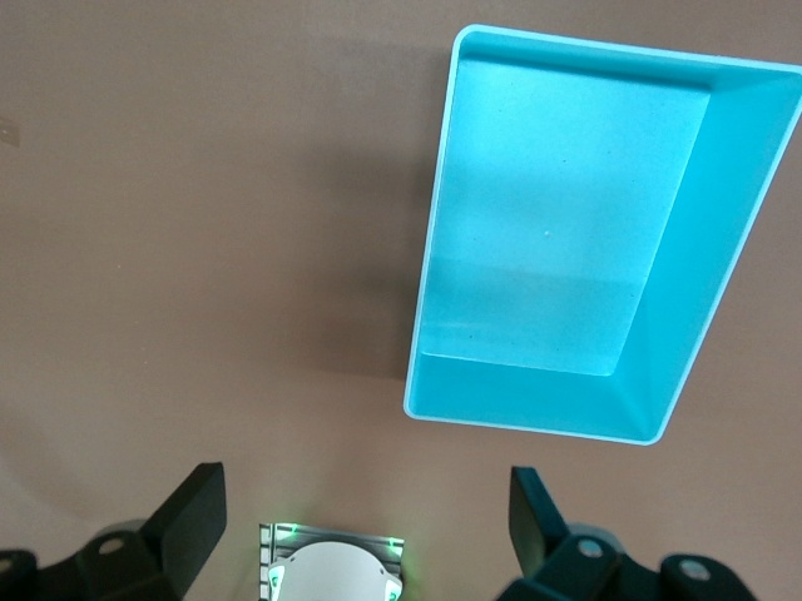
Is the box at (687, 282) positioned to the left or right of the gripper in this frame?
Right.
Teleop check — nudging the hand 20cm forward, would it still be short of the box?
Yes.
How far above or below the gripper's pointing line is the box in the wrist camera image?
Up: 4.7cm.
